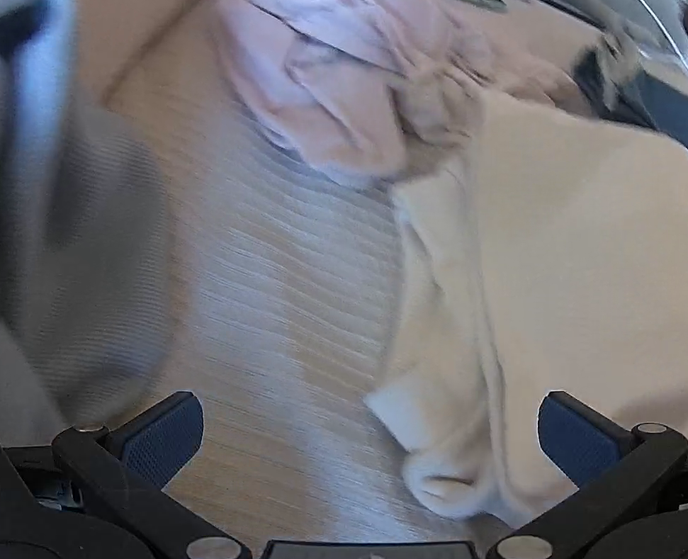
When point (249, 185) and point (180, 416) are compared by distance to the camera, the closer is point (180, 416).
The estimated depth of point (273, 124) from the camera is 31.5 cm.
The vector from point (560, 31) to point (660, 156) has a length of 26.6 cm.
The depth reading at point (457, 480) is 23.9 cm.
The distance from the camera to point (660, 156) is 32.1 cm.
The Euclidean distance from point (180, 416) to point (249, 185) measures 20.8 cm.
